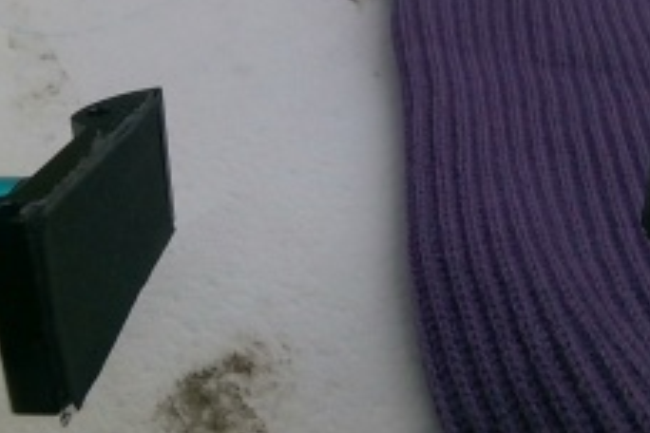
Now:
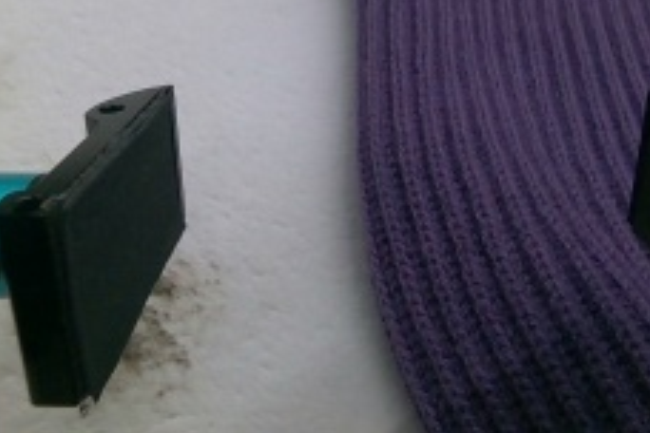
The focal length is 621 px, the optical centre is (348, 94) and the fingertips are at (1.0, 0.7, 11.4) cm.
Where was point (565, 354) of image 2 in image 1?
out of view
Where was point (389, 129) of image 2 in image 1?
[435, 228]
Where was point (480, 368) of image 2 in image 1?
out of view
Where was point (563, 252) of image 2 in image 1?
[588, 342]
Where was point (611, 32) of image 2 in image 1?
[628, 135]
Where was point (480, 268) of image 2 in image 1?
[518, 354]
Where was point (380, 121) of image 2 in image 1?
[427, 220]
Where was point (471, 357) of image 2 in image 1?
out of view
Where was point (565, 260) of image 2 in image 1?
[591, 349]
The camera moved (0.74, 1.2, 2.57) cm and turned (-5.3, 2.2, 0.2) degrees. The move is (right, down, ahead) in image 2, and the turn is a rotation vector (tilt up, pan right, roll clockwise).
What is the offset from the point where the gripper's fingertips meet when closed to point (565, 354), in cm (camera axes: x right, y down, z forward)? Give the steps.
Match in image 1: out of view, so can't triangulate
Depth by eye ≈ 10.1 cm
Right of the camera = (x - centre x) · depth / focal length = (565 - 348) · 10.1 / 621 = 3.5 cm
Down from the camera = (y - centre y) · depth / focal length = (354 - 94) · 10.1 / 621 = 4.2 cm
From the fingertips = (right, down, depth) - fingertips = (3.5, 4.2, 10.1) - (1.0, 0.7, 11.4) = (2.5, 3.5, -1.3) cm
Between the fingers? no
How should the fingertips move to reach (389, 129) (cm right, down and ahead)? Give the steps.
Match in image 1: (435, 228)
Lens distortion: small
Corrected for the turn = (435, 228) rotated by (5.3, -2.2, -0.2) degrees = (410, 168)
Disparity in y = 168 - 129 = 39 px
Pixels from centre = 168 - 94 = 74 px
Depth = (focal length · move down - pixels from centre · move ahead) / disparity = (621 · 1.2 - 74 · 2.57) / 39 = (745.2 - 190.18) / 39 = 555.02 / 39 = 14.2 cm
Right of the camera = (x - centre x) · depth / focal length = (389 - 348) · 14.2 / 621 = 0.9 cm
Down from the camera = (y - centre y) · depth / focal length = (129 - 94) · 14.2 / 621 = 0.8 cm
From the fingertips = (right, down, depth) - fingertips = (0.9, 0.8, 14.2) - (1.0, 0.7, 11.4) = (-0.1, 0.1, 2.8) cm
Between the fingers? no
